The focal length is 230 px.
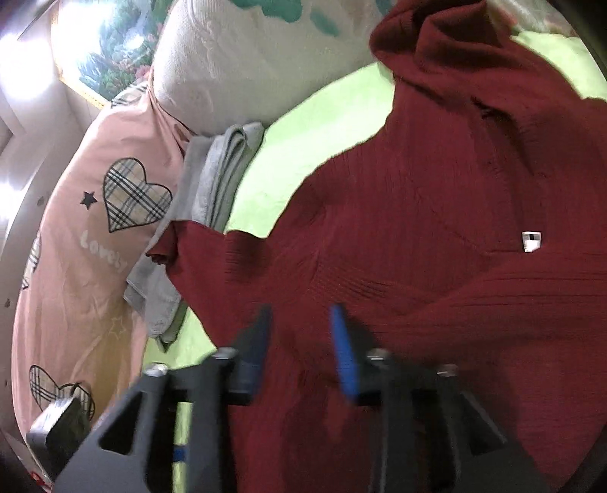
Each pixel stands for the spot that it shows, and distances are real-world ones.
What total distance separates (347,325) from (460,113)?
171 millimetres

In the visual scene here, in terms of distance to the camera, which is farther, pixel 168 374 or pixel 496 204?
pixel 496 204

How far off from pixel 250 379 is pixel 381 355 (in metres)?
0.047

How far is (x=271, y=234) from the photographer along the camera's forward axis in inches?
9.65

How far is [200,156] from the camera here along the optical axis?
1.679ft

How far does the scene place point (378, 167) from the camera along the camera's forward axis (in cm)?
16.8

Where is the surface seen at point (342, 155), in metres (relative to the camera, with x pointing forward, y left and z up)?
(0.194, -0.038, 0.083)

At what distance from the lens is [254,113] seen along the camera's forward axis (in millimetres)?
415

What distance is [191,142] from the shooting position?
533 mm

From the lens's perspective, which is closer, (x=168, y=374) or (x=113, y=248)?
(x=168, y=374)

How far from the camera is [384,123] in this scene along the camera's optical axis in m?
0.180

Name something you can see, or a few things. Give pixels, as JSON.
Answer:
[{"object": "small white tag", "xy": [531, 241]}]

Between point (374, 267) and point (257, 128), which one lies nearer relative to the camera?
point (374, 267)

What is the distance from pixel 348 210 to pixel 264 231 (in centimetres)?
14.0

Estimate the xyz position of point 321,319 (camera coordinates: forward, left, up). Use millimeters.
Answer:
(153, -14, -49)

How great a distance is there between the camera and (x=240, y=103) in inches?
15.68

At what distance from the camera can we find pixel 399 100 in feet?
0.563

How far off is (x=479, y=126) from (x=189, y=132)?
0.667m
